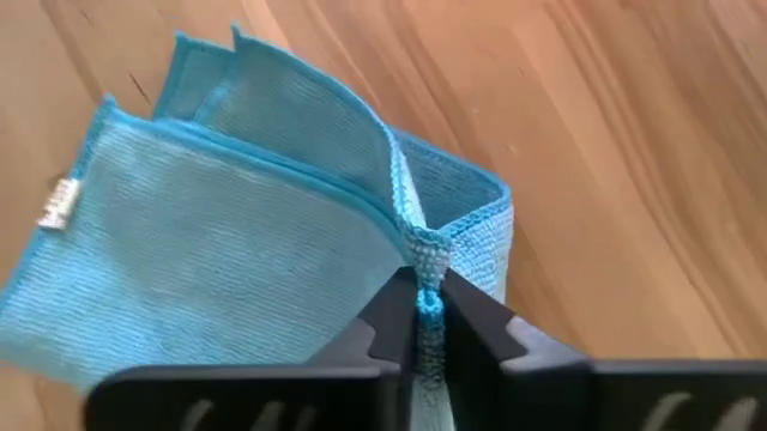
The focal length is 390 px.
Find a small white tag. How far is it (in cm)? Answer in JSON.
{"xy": [60, 205], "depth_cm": 17.8}
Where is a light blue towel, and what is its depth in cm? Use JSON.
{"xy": [261, 201], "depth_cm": 17.1}
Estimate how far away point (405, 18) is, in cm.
17.3
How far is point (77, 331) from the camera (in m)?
0.174
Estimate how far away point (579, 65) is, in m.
0.166
